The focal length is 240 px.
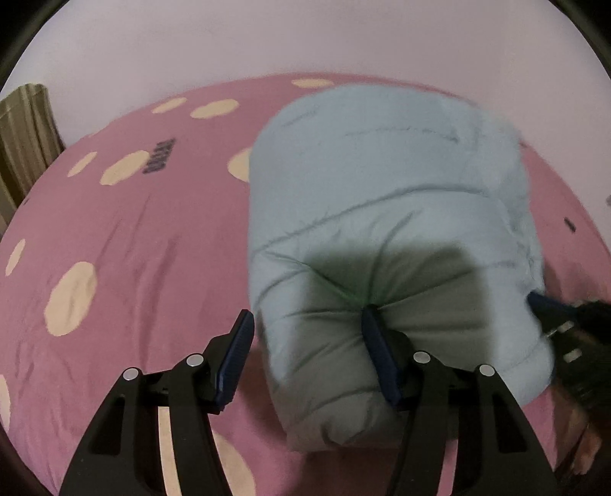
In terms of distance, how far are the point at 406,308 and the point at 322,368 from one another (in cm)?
4.6

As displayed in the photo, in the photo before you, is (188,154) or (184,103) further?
(184,103)

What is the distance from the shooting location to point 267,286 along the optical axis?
0.115 m

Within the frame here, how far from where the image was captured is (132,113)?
1.643 feet

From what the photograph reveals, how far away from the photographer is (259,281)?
0.389ft

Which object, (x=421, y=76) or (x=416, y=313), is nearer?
(x=416, y=313)

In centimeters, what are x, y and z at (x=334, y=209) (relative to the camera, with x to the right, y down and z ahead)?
(1.3, -2.2, 11.0)

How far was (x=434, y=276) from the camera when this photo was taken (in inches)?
3.74

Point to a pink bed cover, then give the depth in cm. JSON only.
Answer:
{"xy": [133, 248], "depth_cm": 19.0}

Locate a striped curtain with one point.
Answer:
(23,133)

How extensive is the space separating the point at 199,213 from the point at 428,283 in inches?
8.29

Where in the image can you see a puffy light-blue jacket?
(382, 191)

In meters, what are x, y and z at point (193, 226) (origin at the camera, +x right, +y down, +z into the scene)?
(-0.108, -0.028, 0.207)

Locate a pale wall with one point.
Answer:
(306, 38)

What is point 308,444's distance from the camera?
72mm

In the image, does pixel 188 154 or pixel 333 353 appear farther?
pixel 188 154

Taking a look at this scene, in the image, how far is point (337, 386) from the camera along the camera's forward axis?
3.16 inches

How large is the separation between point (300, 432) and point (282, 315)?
5.3 cm

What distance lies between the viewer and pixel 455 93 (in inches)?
23.81

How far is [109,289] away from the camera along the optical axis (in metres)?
0.160

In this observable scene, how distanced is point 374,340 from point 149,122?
61.9 centimetres
